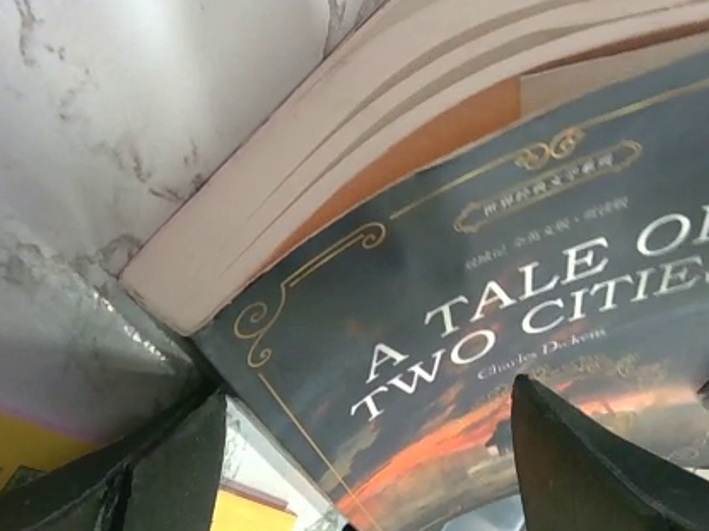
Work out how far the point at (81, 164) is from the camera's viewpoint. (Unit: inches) 3.9 in
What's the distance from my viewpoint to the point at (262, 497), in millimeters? 190 mm
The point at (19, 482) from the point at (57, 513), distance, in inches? 1.5 in
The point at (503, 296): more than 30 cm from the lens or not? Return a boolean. false
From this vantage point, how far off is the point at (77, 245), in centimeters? 10.3 cm
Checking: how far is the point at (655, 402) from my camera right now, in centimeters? 18.3 cm
